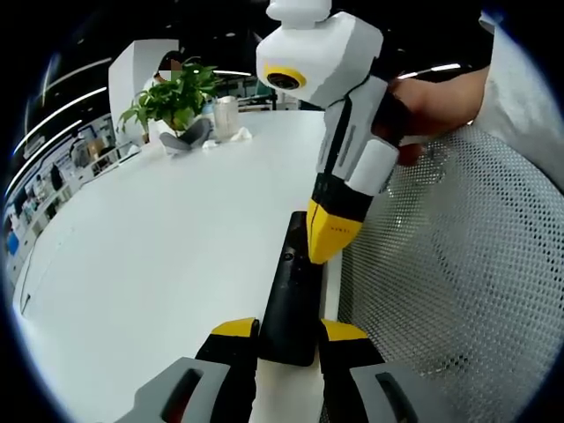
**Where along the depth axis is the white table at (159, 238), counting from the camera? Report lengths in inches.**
7.6

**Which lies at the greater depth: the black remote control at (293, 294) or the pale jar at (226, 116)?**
pale jar

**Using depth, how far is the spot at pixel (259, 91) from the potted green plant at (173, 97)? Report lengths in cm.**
126.6

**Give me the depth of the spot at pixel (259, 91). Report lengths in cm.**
133.8

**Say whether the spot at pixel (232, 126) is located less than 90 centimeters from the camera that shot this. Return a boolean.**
true

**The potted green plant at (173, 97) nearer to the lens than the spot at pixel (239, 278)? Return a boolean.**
false

